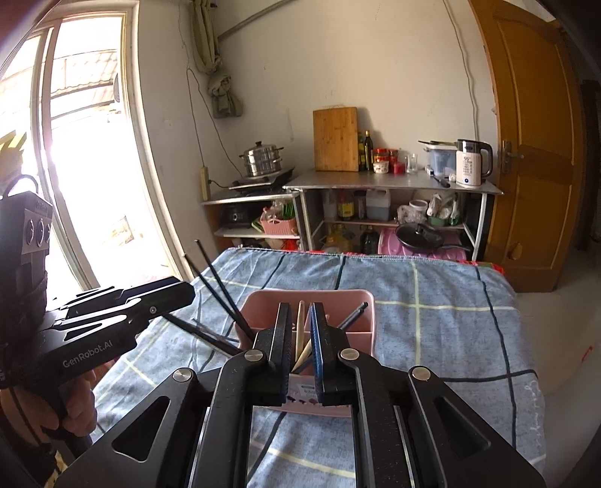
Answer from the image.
> Which one is less deep in the scene, the spot at pixel (491,201) or the spot at pixel (101,272)? Answer in a sentence.
The spot at pixel (491,201) is nearer.
> Which one is less deep in the scene, the spot at pixel (398,213) or the spot at pixel (110,226)? Answer in a sentence.
The spot at pixel (398,213) is nearer.
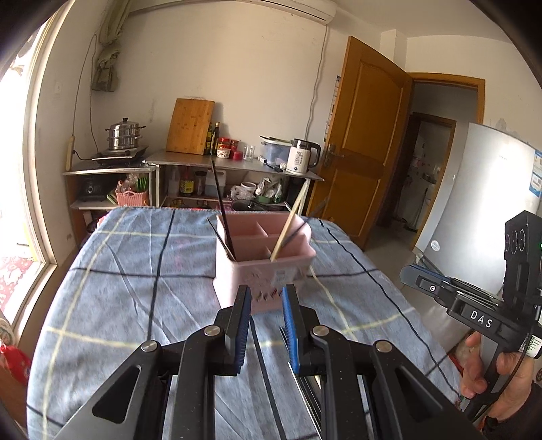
> Which one is less deep in the scene, the spot at pixel (312,372) or the spot at pixel (421,114)? Answer in a sentence.
The spot at pixel (312,372) is nearer.
